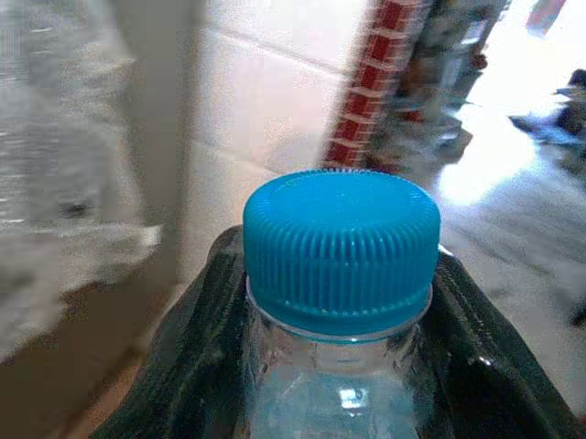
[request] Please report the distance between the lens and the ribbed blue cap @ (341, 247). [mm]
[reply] 56 mm
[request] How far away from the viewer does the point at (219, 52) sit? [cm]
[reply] 64.5 cm
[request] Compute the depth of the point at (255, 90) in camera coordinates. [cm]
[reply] 65.7 cm
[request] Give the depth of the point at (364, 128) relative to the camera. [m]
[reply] 0.619 m
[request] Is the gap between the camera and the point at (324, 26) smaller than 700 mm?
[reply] yes
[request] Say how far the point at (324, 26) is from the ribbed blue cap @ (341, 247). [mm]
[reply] 584 mm
